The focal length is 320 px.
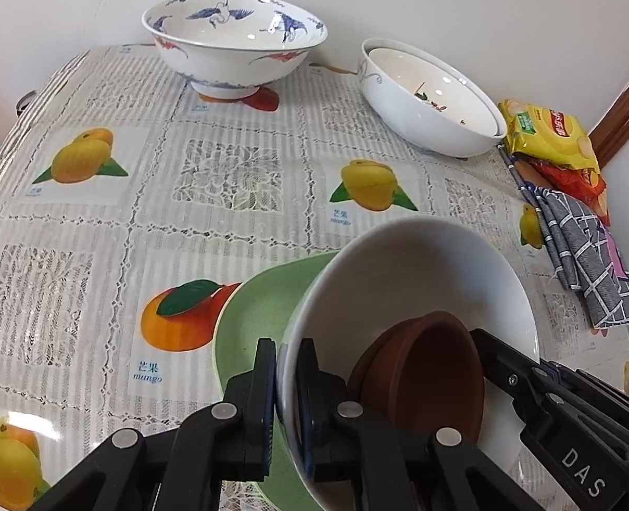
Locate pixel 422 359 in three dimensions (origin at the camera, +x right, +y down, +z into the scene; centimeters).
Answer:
(4.6, 4.3, 12.4)

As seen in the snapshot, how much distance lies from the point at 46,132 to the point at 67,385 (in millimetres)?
233

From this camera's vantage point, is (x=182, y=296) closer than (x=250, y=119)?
Yes

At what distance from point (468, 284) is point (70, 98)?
38.2 cm

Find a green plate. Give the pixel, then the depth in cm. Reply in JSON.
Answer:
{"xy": [258, 321], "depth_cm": 15.8}

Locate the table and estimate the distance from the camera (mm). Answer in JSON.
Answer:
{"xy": [216, 176], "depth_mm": 232}

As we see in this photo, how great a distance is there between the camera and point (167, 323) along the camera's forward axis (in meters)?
0.171

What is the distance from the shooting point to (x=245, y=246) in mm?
210

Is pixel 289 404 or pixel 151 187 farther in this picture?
pixel 151 187

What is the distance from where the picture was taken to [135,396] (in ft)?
0.472

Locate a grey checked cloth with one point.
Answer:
(591,259)

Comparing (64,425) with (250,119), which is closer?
(64,425)

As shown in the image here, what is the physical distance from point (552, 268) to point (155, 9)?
0.537 m

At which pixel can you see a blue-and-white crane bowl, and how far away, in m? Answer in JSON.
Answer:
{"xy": [235, 38], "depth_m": 0.308}

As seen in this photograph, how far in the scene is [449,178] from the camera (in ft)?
1.057

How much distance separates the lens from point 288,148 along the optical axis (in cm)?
27.2

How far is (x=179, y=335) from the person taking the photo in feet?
0.557

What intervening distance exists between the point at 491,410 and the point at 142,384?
18.4cm

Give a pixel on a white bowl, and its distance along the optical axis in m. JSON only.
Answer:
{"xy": [419, 269], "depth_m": 0.135}

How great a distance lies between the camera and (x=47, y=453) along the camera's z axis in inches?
4.15

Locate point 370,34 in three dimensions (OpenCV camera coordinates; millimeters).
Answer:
(85, -302, 358)

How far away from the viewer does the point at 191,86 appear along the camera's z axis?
288 millimetres
